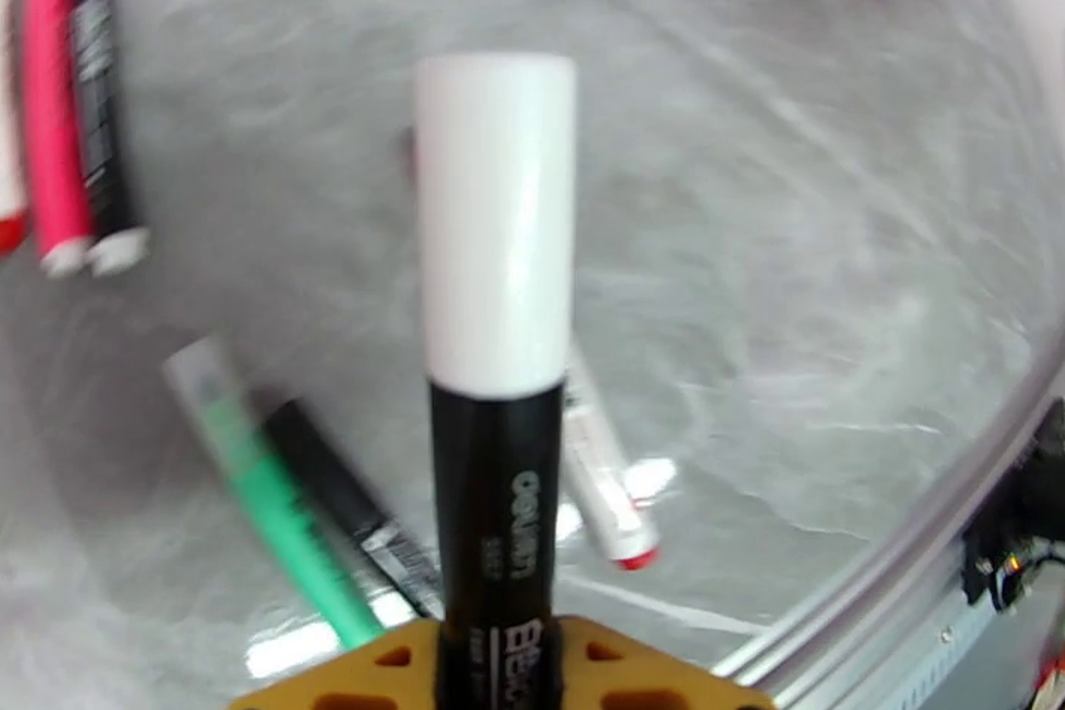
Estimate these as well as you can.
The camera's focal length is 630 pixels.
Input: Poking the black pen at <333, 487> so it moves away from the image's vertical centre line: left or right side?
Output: right
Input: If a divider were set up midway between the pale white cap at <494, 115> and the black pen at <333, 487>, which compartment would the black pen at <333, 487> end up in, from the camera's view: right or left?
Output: left
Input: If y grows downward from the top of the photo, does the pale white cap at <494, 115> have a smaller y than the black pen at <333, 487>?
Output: yes
